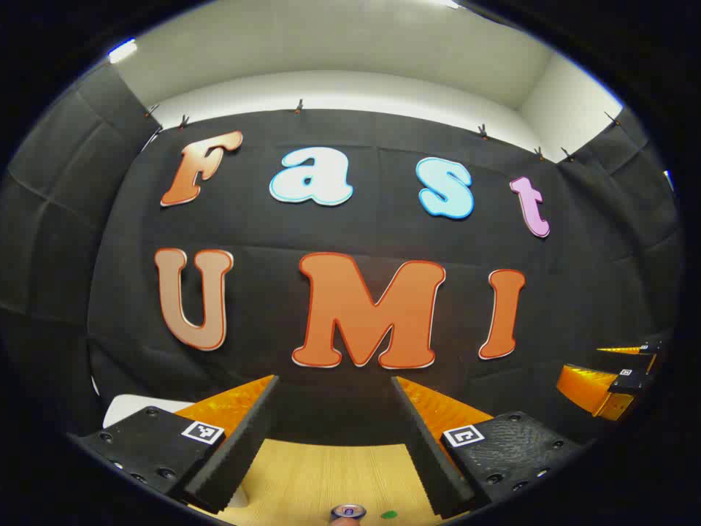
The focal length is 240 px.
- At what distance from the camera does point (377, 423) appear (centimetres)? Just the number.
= 56.9
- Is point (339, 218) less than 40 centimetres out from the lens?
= No
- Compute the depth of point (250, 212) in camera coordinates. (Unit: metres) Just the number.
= 0.684
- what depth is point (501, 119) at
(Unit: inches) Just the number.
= 33.7
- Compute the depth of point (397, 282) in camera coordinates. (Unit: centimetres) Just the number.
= 62.0
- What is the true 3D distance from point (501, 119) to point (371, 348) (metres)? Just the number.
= 1.447
